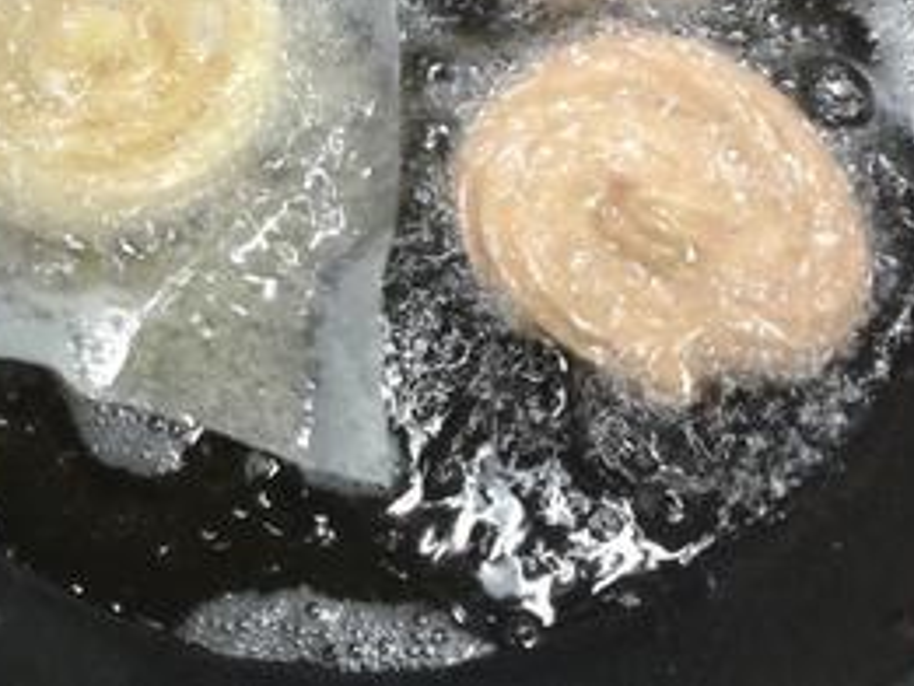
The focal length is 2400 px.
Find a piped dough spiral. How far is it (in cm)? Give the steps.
Position in the image: (663, 215)
Endpoints: (478, 117), (863, 316)
Apparent size = √((863 − 478)² + (316 − 117)²) = 433 px
True size ≈ 8.0 cm
Depth = focal length × true size ÷ apparent size = 2400 × 8.0 ÷ 433 = 44.3 cm
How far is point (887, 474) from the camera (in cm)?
41.9
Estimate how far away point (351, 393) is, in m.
0.425
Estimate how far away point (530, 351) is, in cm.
43.2
